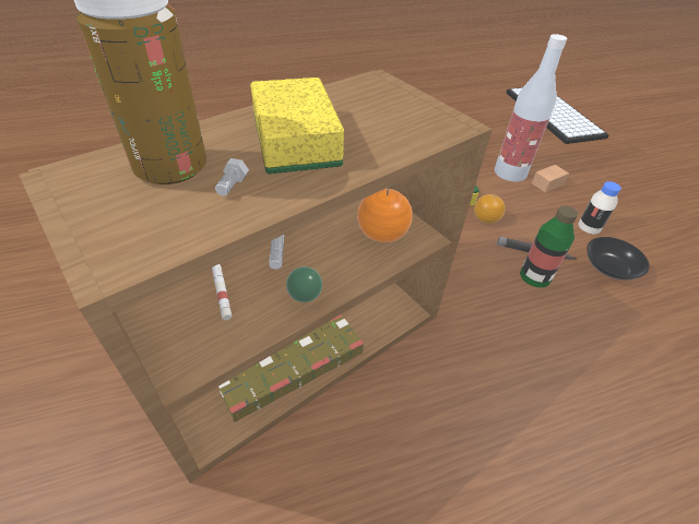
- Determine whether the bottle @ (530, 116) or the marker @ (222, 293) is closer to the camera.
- The marker
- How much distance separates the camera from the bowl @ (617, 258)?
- 33.4 inches
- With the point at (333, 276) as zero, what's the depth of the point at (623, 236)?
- 13.9 inches
